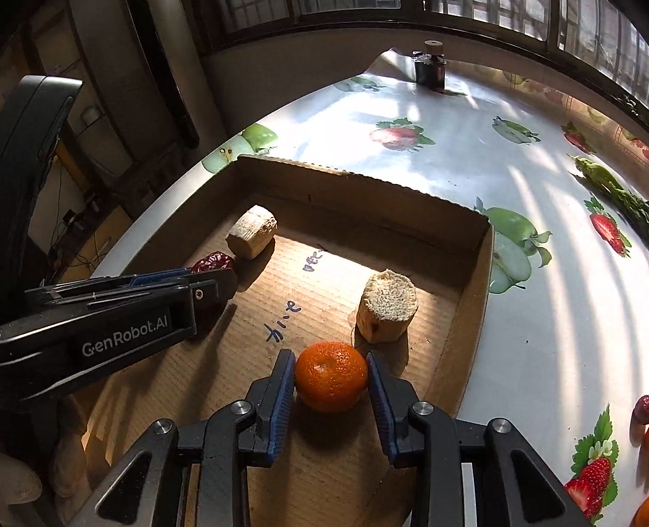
[INFO] camera-to-surface at [422, 255] distance: 6.5 inches
[INFO] camera-to-surface at [130, 242] distance: 7.5 inches
[INFO] camera-to-surface at [264, 137] distance: 10.7 inches
[INFO] camera-to-surface at [516, 356] distance: 4.6 inches
[INFO] camera-to-surface at [347, 77] distance: 42.1 inches
[INFO] camera-to-surface at [130, 440] distance: 4.3 inches
[INFO] sensor-to-surface at [167, 113] distance: 52.7 inches
